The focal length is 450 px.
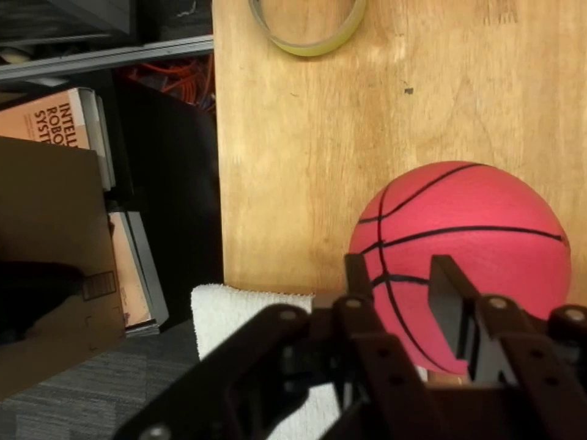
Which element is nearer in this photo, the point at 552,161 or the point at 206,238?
the point at 552,161

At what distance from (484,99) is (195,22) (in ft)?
3.576

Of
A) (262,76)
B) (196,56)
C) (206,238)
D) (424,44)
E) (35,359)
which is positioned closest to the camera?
(424,44)

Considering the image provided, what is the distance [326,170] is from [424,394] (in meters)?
0.259

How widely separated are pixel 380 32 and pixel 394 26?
0.011 meters

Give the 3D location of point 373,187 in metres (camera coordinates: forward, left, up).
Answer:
(0.322, -0.058, 0.023)

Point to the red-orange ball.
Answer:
(475,269)

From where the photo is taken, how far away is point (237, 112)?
351 millimetres

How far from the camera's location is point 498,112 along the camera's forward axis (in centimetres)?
29.7

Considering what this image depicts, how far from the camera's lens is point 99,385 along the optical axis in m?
1.466

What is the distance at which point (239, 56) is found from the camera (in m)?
0.349

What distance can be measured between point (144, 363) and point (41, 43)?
3.222 ft

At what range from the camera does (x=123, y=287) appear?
78.3cm

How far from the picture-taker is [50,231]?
2.162 feet

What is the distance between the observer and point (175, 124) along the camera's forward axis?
0.981 meters

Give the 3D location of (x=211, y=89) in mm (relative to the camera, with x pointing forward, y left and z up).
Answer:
(1228, 219, 352)

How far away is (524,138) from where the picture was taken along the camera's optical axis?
0.959ft

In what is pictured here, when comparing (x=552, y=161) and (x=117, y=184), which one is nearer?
(x=552, y=161)
